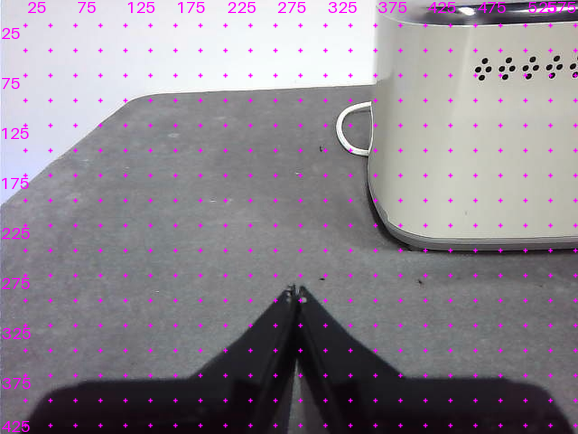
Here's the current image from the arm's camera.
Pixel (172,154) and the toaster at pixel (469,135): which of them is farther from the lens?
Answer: pixel (172,154)
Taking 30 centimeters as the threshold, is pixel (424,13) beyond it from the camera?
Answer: no
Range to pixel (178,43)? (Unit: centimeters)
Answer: roughly 71.7 centimeters
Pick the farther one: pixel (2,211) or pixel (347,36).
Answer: pixel (347,36)
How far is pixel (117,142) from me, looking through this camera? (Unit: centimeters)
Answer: roughly 58.5 centimeters
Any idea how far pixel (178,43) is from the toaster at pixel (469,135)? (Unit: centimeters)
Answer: roughly 60.6 centimeters
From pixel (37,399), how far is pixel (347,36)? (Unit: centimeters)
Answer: roughly 68.2 centimeters
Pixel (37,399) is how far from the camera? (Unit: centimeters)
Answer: roughly 24.7 centimeters
